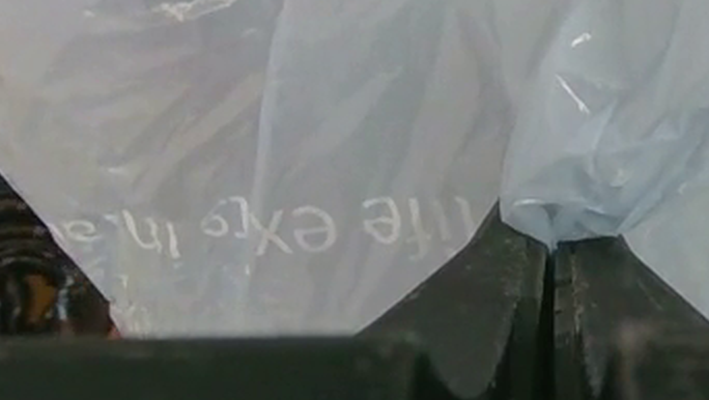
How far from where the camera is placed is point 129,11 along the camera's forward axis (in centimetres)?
16.4

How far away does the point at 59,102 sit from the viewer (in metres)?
0.17

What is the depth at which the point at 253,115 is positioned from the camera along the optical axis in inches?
6.43

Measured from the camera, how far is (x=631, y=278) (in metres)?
0.10

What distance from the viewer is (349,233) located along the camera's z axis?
0.16 metres

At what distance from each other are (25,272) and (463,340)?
1.153 ft

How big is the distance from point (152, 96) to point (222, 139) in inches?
0.57

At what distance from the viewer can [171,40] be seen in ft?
0.54

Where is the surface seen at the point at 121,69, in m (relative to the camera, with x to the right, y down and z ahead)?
(-0.039, -0.023, 0.167)

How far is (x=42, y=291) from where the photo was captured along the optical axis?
16.02 inches

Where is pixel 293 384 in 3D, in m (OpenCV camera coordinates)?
(-0.002, 0.007, 0.036)

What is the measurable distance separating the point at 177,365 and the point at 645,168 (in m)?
0.09

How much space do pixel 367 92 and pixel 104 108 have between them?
47mm

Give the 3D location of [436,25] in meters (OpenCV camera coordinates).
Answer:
(0.014, -0.029, 0.149)

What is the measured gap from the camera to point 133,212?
17.4 cm

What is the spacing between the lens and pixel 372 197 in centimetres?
16.0
